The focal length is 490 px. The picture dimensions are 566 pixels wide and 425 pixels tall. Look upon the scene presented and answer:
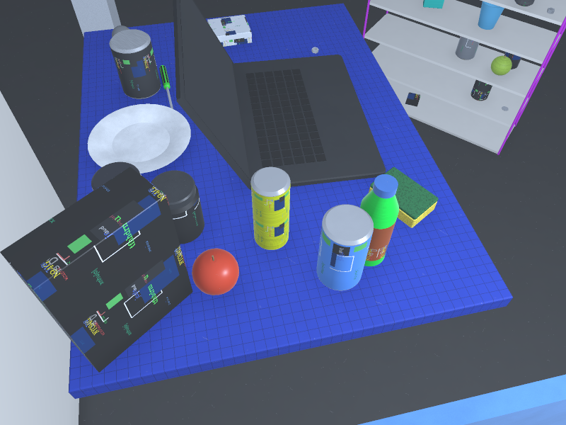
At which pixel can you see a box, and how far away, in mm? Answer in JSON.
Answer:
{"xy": [231, 30], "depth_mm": 1064}

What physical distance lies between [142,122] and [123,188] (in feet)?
1.36

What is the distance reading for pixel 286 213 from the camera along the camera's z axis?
0.69 m

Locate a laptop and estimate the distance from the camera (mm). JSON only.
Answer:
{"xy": [272, 108], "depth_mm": 926}

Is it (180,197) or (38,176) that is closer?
(180,197)

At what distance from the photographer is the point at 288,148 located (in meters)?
0.86

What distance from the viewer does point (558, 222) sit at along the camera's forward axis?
176.5 centimetres

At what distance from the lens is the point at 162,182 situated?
693 millimetres

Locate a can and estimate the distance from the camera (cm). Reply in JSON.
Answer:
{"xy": [271, 207], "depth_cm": 65.7}

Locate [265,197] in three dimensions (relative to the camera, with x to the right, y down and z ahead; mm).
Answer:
(-23, -20, 641)

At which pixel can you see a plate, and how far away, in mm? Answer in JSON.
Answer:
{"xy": [140, 137], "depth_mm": 887}

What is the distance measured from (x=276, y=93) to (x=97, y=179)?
419 millimetres

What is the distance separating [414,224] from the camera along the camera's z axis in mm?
763

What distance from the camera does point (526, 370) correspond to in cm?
142.9

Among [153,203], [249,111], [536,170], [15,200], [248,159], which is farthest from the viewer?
[536,170]

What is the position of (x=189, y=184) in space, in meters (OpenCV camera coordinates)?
(-0.132, -0.040, 0.691)

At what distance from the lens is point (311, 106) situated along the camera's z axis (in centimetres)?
93.2

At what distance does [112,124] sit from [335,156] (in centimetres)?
41.2

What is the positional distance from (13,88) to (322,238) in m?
2.10

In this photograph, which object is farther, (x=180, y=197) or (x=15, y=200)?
(x=15, y=200)

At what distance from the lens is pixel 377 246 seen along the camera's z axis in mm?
686
